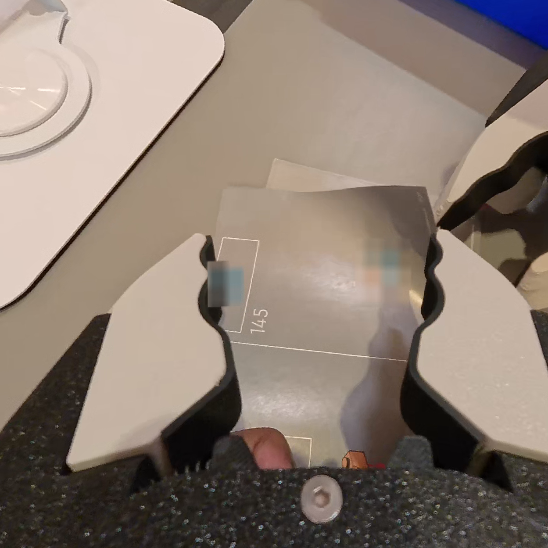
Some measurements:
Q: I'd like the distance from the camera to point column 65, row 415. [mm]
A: 72 mm
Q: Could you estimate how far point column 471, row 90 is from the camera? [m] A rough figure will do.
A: 0.22 m
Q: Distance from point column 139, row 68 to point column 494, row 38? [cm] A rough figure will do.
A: 25 cm
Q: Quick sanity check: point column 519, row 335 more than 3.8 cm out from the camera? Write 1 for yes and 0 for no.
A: 1
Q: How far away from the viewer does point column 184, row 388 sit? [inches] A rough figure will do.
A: 3 in
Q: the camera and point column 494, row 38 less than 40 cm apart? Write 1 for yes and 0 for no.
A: 1
